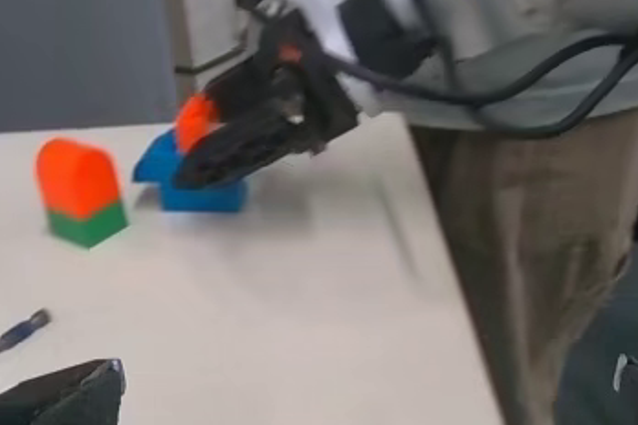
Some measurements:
Query: The orange-and-green block near (77, 174) width? Measure in cm. No need to be exact.
Result: 4
Query: What depth would a depth sensor at the camera report for the screwdriver near (28, 326)? Measure in cm. No need to be exact.
Result: 33
